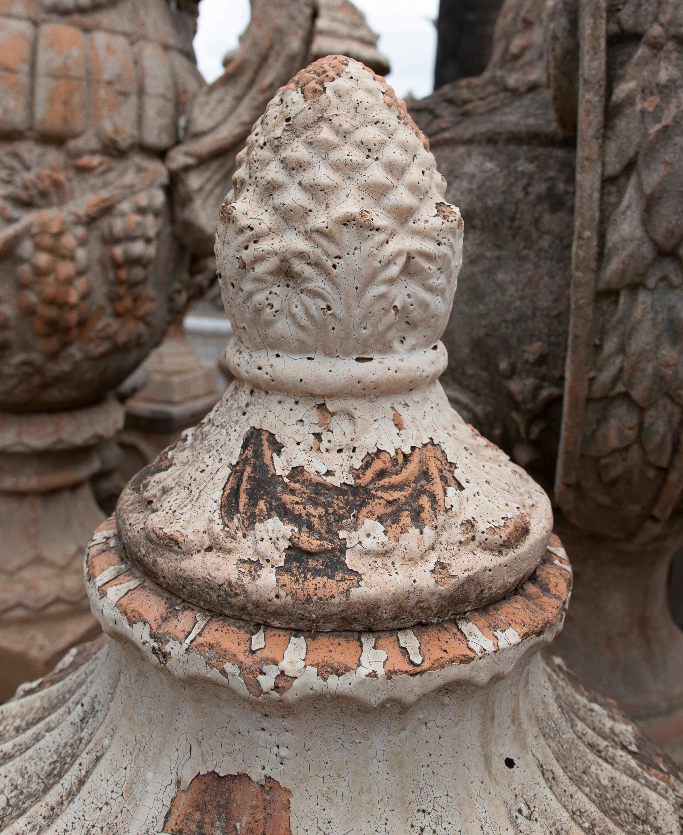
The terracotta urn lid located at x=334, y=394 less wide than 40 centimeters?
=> Yes
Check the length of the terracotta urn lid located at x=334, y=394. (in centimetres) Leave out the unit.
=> 29.0
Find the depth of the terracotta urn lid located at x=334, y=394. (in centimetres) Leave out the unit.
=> 53.5
